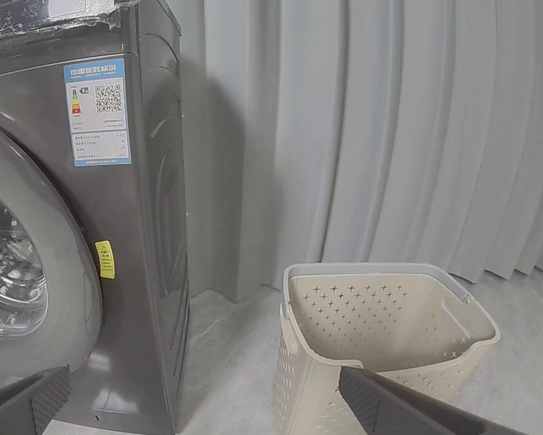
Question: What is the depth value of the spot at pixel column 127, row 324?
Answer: about 36.8 cm

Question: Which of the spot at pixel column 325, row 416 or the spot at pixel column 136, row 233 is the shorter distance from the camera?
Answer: the spot at pixel column 136, row 233

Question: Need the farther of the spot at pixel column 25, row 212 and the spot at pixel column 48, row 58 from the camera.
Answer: the spot at pixel column 25, row 212

